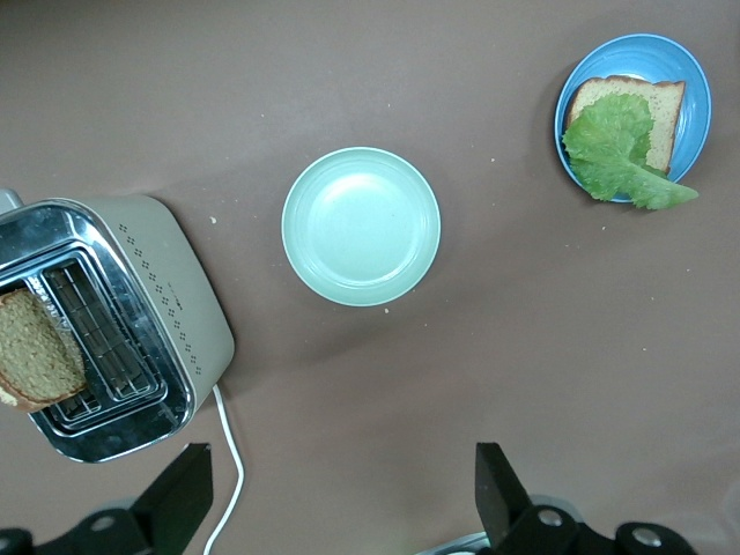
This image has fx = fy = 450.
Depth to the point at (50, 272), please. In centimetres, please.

40.0 cm

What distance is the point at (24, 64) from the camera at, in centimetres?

52.2 cm

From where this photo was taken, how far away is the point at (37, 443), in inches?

24.5 in

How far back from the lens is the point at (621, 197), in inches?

22.8 in

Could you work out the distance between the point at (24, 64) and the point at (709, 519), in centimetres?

115.0 cm

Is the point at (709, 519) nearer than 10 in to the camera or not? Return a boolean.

false

